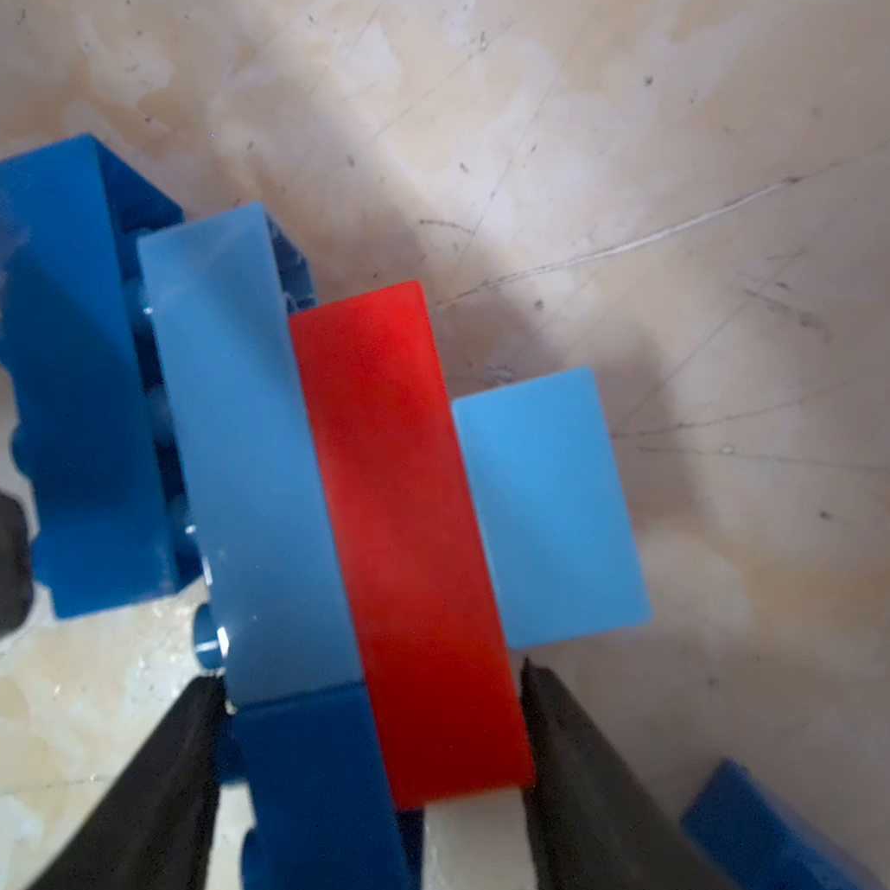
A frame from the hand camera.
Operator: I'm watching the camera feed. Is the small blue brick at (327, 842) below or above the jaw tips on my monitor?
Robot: The small blue brick at (327, 842) appears below the jaw tips in the image.
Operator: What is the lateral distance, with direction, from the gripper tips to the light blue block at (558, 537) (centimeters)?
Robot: For the fingers to line up with the light blue block at (558, 537), the hand should shift 2.5 centimeters right.
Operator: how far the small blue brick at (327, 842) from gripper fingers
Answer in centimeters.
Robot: Distance from the claw tips to the small blue brick at (327, 842) is estimated at 2.1 centimeters.
